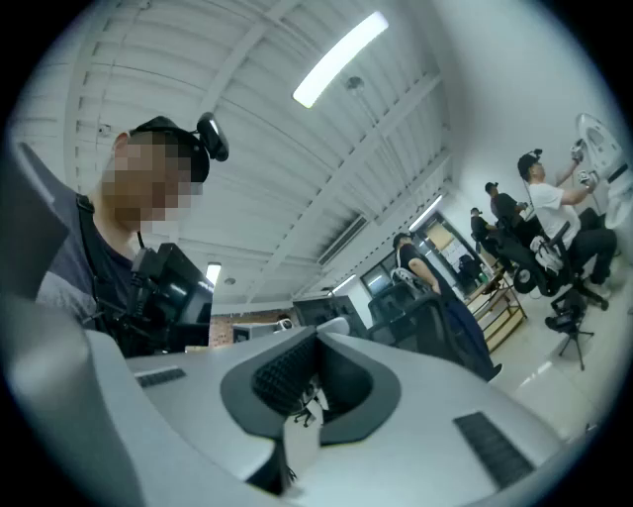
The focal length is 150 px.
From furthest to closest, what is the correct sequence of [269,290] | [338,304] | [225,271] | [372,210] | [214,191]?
[269,290] > [372,210] > [225,271] > [338,304] > [214,191]

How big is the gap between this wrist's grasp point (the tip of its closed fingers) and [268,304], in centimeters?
440.3

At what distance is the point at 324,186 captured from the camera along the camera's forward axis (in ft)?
7.045

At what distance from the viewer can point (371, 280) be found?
4885 mm

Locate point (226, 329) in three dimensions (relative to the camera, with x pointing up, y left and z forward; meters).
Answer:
(-1.786, 1.986, 2.883)

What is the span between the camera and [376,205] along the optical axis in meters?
3.040

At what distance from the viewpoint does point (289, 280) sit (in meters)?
3.901

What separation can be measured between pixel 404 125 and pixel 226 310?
200.97 inches

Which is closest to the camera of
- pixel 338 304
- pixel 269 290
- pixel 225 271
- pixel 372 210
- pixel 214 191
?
pixel 214 191

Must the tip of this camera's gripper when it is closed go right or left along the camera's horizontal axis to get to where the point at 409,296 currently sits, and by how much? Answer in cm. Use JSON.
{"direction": "right", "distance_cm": 60.6}

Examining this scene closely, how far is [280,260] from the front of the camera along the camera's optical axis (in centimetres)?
280.8

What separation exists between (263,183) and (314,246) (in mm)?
1811

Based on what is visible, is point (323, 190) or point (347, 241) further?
point (347, 241)

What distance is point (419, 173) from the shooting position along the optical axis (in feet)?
9.011

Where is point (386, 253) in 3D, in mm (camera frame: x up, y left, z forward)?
(-111, -2365, 4646)

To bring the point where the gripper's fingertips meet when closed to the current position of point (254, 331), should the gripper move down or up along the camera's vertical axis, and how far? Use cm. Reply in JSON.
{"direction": "down", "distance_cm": 6.6}

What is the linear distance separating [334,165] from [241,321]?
12.504 feet

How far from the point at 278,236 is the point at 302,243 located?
23.13 inches

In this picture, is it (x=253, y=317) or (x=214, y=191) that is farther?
(x=253, y=317)

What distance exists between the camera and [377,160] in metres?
2.128

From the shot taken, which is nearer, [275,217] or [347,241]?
[275,217]

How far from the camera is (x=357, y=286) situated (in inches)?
196.36

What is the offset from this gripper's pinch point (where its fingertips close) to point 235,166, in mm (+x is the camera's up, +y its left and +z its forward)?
(995, 876, 1332)

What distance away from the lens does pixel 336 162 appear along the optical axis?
192.4 cm

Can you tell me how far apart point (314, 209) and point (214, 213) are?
1.441m

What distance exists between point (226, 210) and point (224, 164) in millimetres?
627

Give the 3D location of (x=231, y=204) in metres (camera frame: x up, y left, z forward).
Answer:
(0.607, 1.085, 1.775)
